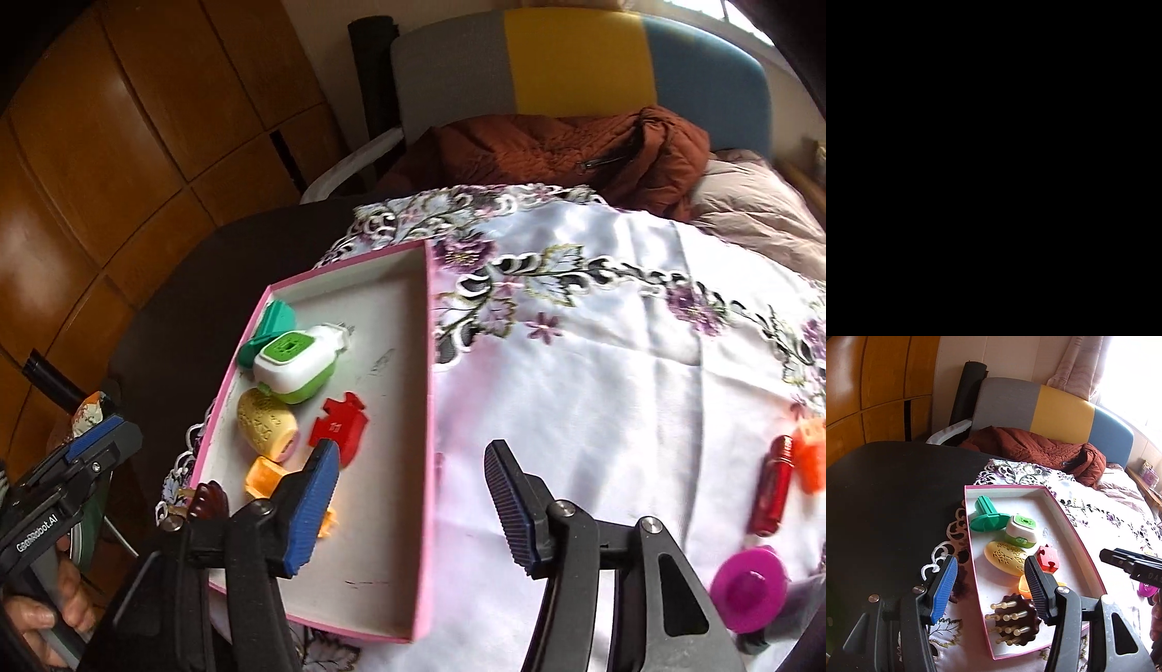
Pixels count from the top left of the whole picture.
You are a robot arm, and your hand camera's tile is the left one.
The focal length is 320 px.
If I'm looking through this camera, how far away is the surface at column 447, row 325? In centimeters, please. 25.3 centimeters
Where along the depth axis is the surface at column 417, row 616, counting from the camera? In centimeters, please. 10.9 centimeters
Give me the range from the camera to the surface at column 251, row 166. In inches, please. 34.9 inches
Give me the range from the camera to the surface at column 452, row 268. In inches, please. 11.4 inches
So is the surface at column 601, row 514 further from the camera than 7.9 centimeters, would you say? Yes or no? yes
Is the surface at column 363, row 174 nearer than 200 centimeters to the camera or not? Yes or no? yes
